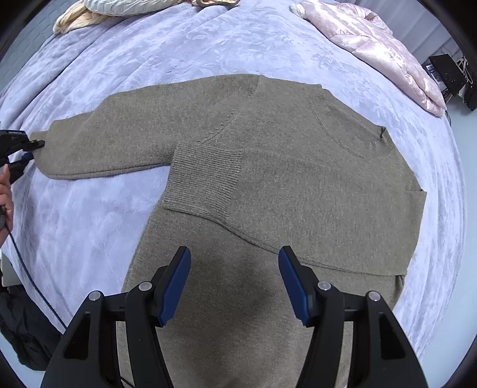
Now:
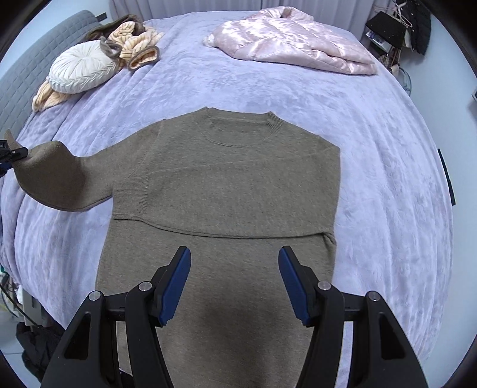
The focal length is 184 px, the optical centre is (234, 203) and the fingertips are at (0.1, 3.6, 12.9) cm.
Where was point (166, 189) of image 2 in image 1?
[267, 182]
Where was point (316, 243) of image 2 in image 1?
[392, 282]
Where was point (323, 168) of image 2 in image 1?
[415, 211]
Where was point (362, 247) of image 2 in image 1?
[412, 288]
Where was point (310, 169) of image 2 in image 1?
[405, 207]
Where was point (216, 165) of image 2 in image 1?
[337, 171]
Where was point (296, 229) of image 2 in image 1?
[388, 269]
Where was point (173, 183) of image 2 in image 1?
[279, 177]
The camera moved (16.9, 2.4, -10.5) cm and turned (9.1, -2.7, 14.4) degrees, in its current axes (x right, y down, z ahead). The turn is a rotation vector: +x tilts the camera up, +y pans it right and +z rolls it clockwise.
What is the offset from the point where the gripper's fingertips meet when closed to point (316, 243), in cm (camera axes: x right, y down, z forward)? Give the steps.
Same point in image 1: (392, 282)
Lens distortion: too large to triangulate
Depth by eye ≈ 27.1 cm
Right of the camera ≈ 13.4 cm
Down from the camera ≈ 6.4 cm
Offset = (right, down, depth) − fingertips = (13.4, 6.4, 27.1) − (0.1, 3.6, 12.9) = (13.3, 2.8, 14.2) cm
Between the fingers? no
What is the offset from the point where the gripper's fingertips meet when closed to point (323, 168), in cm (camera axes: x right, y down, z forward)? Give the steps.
Same point in image 1: (415, 211)
Lens distortion: too large to triangulate
Depth by eye ≈ 30.9 cm
Right of the camera ≈ 16.5 cm
Down from the camera ≈ -6.5 cm
Offset = (right, down, depth) − fingertips = (16.5, -6.5, 30.9) − (0.1, 3.6, 12.9) = (16.4, -10.1, 18.0) cm
Between the fingers? no
